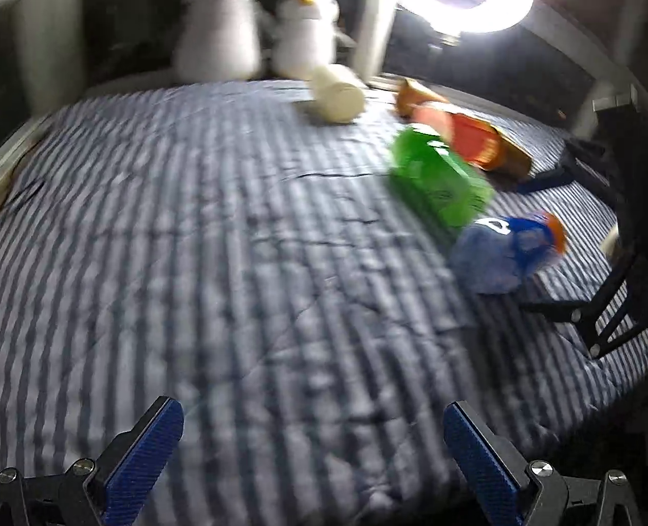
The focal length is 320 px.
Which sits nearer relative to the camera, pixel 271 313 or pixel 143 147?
pixel 271 313

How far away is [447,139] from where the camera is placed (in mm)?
367

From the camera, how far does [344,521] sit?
0.449 ft

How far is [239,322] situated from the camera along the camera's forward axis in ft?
0.685

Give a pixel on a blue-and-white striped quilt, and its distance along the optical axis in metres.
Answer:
[209,265], 0.236 metres

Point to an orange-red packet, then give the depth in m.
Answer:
(471, 138), 0.373 m

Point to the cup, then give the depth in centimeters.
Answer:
(338, 94), 41.0 centimeters

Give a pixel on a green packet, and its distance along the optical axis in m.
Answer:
(437, 179), 0.308 m

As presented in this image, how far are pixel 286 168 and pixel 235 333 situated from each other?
0.678 feet

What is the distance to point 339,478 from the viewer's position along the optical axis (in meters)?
0.153

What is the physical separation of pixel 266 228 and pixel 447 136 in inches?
10.49

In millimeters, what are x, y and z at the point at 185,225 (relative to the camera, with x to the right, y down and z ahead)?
(-122, -36, 261)

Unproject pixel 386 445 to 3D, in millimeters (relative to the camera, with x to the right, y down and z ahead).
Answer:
(40, 111, 170)

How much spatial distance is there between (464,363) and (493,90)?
0.930 metres

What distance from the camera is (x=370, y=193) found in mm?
333

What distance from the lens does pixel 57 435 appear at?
130mm

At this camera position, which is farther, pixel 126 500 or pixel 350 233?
pixel 350 233

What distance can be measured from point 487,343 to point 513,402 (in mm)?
55

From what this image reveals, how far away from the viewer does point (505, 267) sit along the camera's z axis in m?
0.229

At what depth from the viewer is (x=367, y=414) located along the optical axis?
182 millimetres

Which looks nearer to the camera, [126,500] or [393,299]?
[126,500]
